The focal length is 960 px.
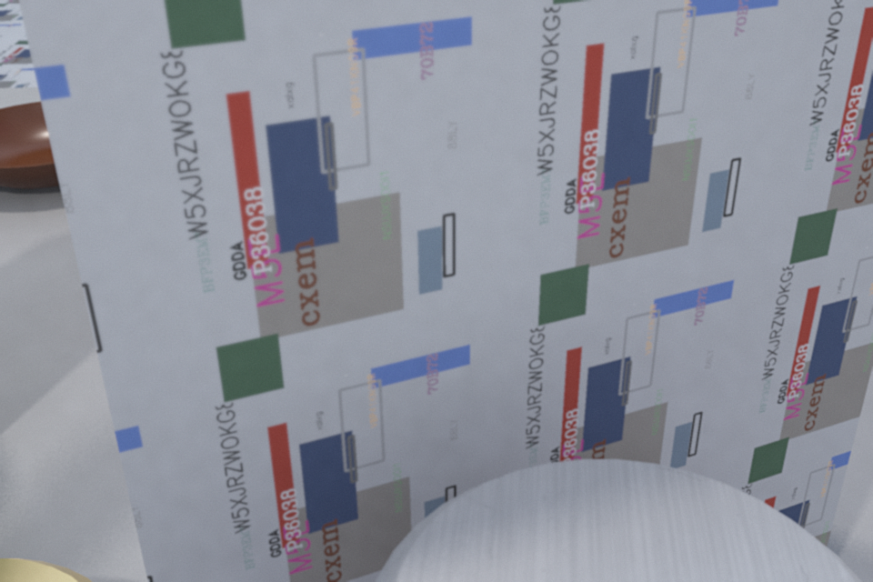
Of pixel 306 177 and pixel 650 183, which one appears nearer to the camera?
pixel 306 177

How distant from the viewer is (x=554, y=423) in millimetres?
196

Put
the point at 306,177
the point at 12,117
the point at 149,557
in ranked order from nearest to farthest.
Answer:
1. the point at 306,177
2. the point at 149,557
3. the point at 12,117

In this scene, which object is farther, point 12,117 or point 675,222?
point 12,117

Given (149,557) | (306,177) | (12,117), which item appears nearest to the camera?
(306,177)

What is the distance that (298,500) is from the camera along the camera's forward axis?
7.02 inches

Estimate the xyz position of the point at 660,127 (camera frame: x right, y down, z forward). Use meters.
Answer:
(0.040, -0.029, 0.172)

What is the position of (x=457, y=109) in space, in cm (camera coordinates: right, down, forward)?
(0.3, -2.9, 15.4)

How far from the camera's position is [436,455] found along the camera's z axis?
0.187 metres

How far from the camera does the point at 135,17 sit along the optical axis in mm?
129

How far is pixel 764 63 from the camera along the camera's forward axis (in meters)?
0.175

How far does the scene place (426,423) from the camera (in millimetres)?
182

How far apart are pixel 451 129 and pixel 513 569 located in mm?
69

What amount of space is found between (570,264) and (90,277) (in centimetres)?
8.5

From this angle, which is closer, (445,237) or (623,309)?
(445,237)

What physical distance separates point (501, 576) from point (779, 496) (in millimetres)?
129

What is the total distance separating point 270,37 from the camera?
137mm

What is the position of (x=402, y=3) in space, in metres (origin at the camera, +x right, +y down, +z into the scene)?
(-0.005, -0.043, 0.143)

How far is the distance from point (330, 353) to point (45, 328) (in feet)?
0.935

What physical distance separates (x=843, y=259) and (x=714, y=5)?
0.240 feet

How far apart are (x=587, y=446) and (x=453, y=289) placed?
0.181ft

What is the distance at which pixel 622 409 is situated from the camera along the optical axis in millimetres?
202

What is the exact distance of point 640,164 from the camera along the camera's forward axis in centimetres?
17.4
